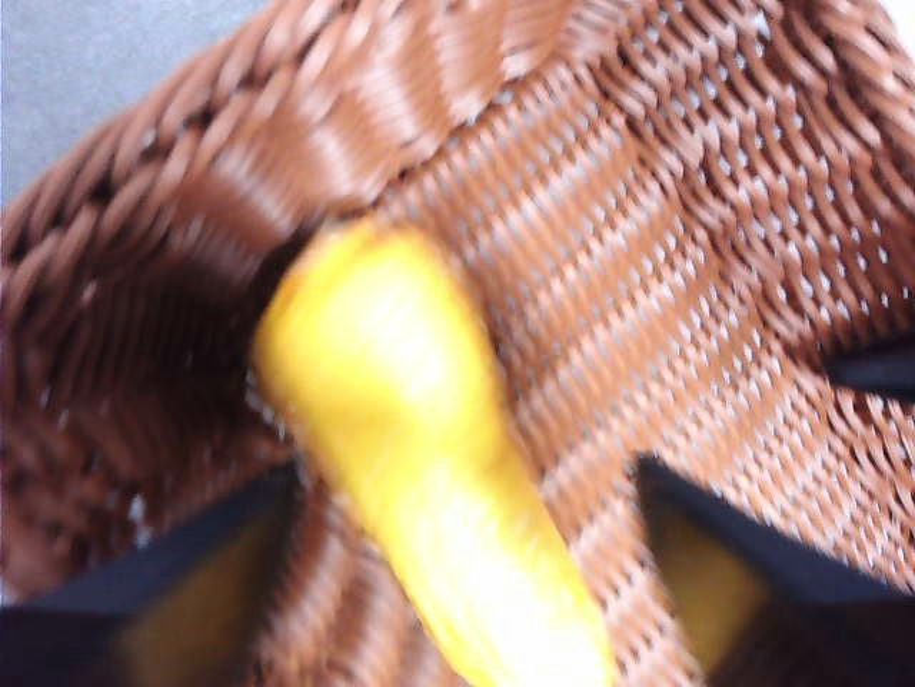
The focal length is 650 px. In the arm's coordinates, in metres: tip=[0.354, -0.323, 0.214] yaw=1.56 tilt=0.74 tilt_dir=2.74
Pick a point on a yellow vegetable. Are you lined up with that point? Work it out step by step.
Yellow vegetable: at (413, 473)
Going straight down, the gripper lands at: (380, 505)
Offset right in the picture ≈ 0.010 m
Offset up in the picture ≈ 0.010 m
Picture right, in the arm's axes = (cos(yaw), sin(yaw)) = (cos(1.56), sin(1.56)) = (0.011, 1.000)
Picture up, in the arm's axes = (-sin(yaw), cos(yaw)) = (-1.000, 0.011)
Move = offset right × picture right + offset up × picture up = 0.010 × (0.011, 1.000) + 0.010 × (-1.000, 0.011) = (-0.010, 0.010) m
Goal = tip + move = (0.354, -0.323) + (-0.010, 0.010) = (0.344, -0.313) m
Length of the move = √((-0.010)² + 0.010²) = 0.014 m
Lined up (within 0.02 m)? 0.014 < 0.02, so yes
